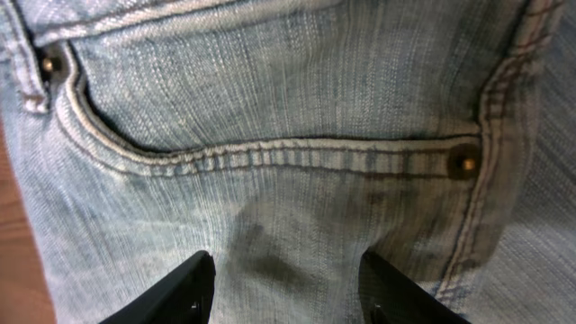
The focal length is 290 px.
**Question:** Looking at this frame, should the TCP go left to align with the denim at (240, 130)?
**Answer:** yep

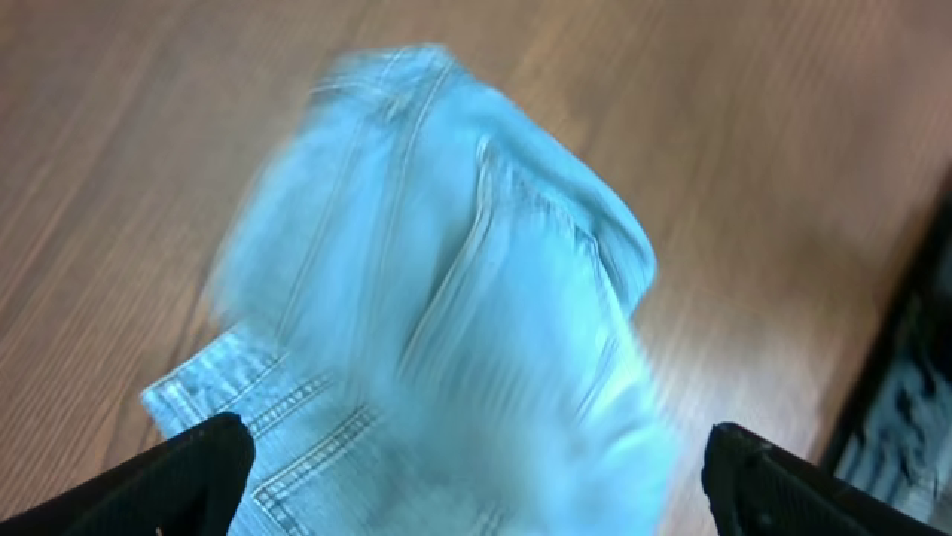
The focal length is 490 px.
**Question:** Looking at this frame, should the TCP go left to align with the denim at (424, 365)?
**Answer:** yep

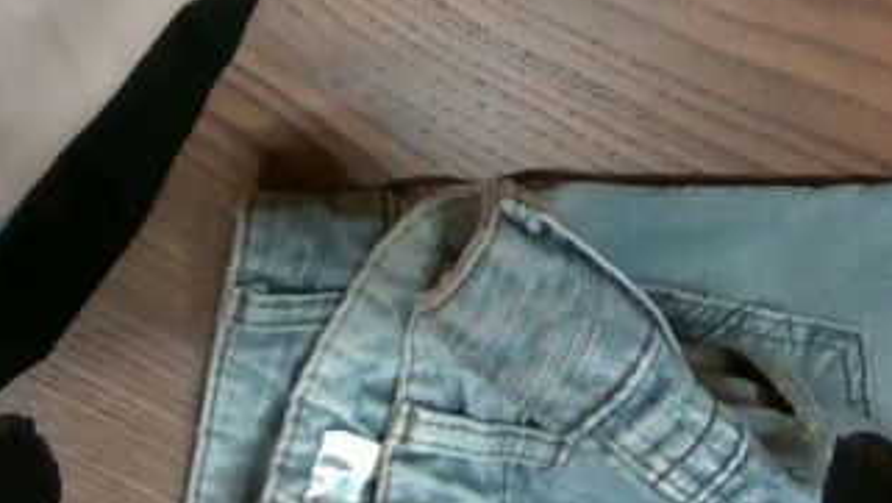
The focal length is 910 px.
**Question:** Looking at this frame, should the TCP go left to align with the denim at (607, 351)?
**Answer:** nope

